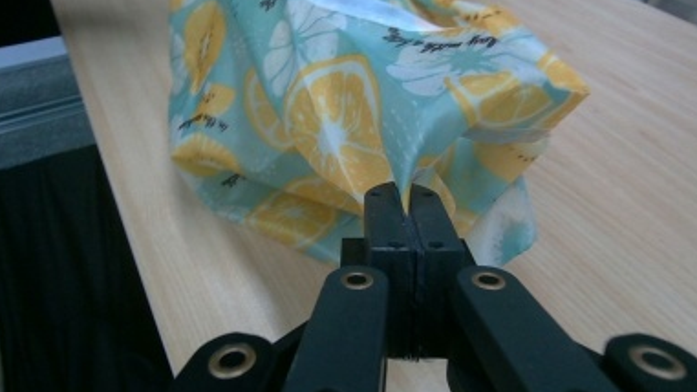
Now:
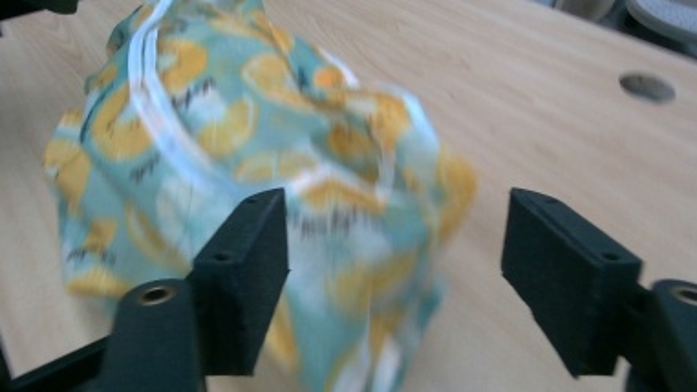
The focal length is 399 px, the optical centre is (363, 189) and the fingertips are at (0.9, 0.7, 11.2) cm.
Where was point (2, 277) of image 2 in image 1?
[122, 163]
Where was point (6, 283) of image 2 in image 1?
[125, 168]
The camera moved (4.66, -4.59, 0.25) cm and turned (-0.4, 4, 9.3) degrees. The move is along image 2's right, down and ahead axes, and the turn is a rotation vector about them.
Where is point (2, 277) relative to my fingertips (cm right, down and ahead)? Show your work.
Match in image 1: (122, 163)
Lens distortion: small
Corrected for the turn = (122, 163) rotated by (0.4, -4, -9.3) degrees = (81, 202)
Parallax in x = 81 − 2 = 79 px
Pixels from centre = 81 − 363 = -282 px
Depth = (focal length × move right − pixels from centre × move ahead) / parallax = (399 × 4.66 − (-282) × 0.25) / 79 = (1859.34 − (-70.5)) / 79 = 1929.84 / 79 = 24.4 cm
Right of the camera ≈ -22.3 cm
Down from the camera ≈ 5.4 cm
From the fingertips = (right, down, depth) − fingertips = (-22.3, 5.4, 24.4) − (0.9, 0.7, 11.2) = (-23.2, 4.7, 13.2) cm
Between the fingers? no
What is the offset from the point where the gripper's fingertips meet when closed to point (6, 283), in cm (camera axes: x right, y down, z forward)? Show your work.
Match in image 1: (125, 168)
Lens distortion: small
Corrected for the turn = (125, 168) rotated by (0.4, -4, -9.3) degrees = (85, 207)
Parallax in x = 85 − 6 = 79 px
Pixels from centre = 85 − 363 = -278 px
Depth = (focal length × move right − pixels from centre × move ahead) / parallax = (399 × 4.66 − (-278) × 0.25) / 79 = (1859.34 − (-69.5)) / 79 = 1928.84 / 79 = 24.4 cm
Right of the camera ≈ -22.1 cm
Down from the camera ≈ 5.7 cm
From the fingertips = (right, down, depth) − fingertips = (-22.1, 5.7, 24.4) − (0.9, 0.7, 11.2) = (-23.0, 5.0, 13.2) cm
Between the fingers? no
